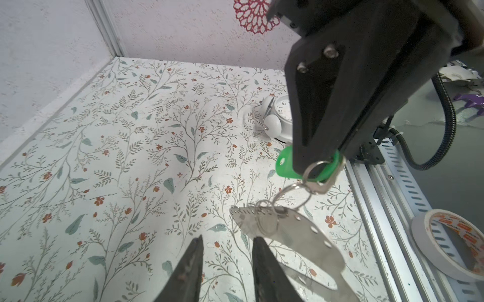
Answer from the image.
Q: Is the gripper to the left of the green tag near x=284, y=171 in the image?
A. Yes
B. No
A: A
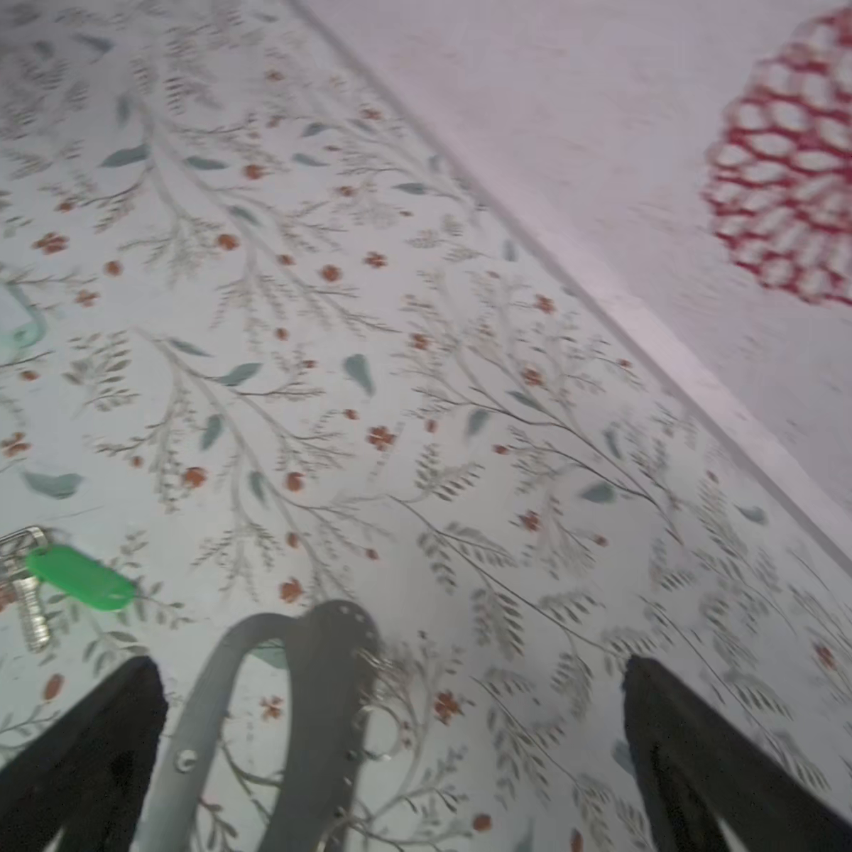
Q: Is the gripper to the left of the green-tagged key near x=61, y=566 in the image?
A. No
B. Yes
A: A
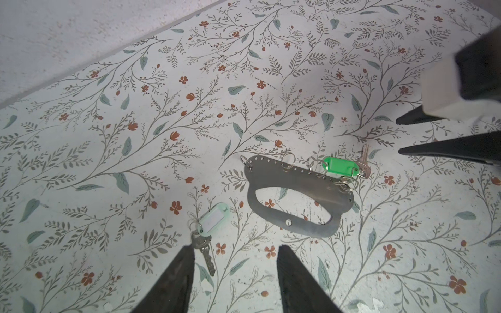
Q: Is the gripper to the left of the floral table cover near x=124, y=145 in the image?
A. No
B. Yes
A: A
